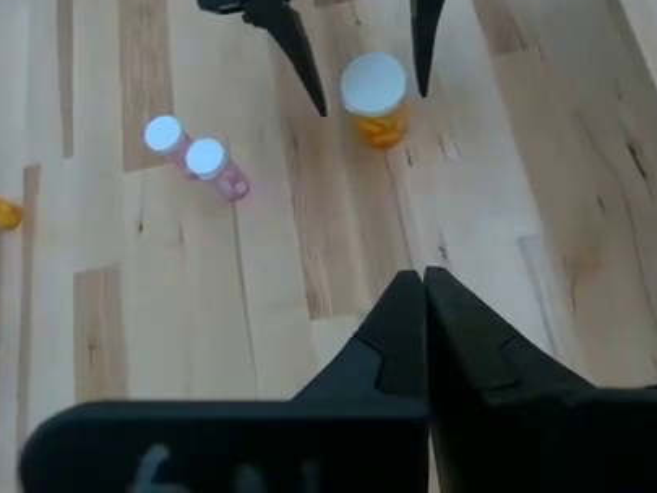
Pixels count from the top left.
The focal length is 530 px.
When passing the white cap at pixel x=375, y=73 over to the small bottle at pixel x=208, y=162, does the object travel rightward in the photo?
No

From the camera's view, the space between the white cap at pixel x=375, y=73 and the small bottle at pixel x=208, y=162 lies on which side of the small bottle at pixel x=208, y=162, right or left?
Right

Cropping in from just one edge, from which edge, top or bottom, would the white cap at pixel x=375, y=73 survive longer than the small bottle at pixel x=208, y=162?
Bottom

